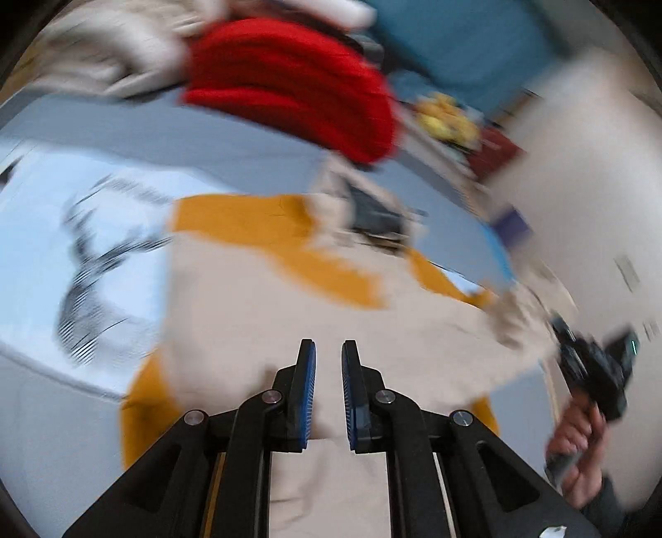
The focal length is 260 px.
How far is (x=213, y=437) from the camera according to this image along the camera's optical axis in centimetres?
6.3

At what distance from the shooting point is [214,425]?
0.221 ft

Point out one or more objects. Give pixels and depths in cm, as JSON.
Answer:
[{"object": "red garment", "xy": [290, 83], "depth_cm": 45.9}]

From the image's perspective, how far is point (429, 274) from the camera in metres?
0.51

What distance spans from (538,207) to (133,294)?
71.04 inches

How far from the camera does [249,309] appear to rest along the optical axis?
0.810 feet

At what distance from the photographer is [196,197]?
0.30m

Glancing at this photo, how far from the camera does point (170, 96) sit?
1.263 feet

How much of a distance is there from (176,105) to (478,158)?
1534 millimetres

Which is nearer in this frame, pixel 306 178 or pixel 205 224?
pixel 205 224

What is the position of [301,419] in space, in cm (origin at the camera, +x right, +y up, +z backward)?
(-0.9, -4.4, -7.2)

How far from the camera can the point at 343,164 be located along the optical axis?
0.55m

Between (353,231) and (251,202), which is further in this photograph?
(353,231)

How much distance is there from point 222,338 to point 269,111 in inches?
20.44

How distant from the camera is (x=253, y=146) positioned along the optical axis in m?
0.45

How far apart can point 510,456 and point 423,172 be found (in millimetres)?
1179

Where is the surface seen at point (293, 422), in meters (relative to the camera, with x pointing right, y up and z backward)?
(-0.011, -0.044, -0.071)

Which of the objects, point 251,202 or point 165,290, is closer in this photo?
point 165,290
